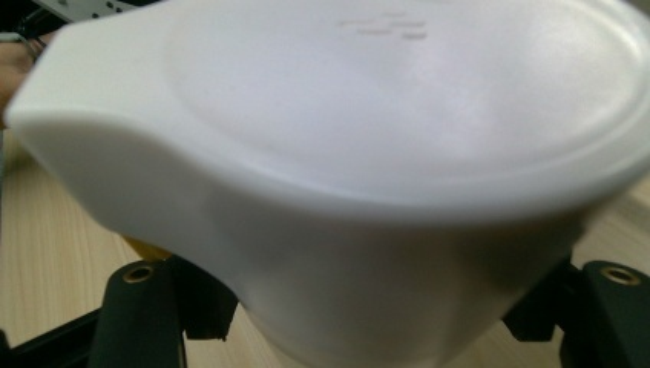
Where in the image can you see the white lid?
(368, 154)

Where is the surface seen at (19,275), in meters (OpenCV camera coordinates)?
(-0.235, 0.070, 0.255)

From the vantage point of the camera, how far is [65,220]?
0.282 meters

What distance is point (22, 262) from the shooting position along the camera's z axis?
0.261 meters

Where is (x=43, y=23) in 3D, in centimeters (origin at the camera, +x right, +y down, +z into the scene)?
(-28.3, -16.3, 33.5)

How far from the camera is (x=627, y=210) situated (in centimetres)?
23.7

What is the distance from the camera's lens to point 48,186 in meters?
0.306

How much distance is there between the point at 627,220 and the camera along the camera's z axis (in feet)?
0.761

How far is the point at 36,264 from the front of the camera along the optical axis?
26.0 centimetres

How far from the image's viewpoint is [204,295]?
0.244 feet

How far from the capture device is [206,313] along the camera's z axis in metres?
0.075
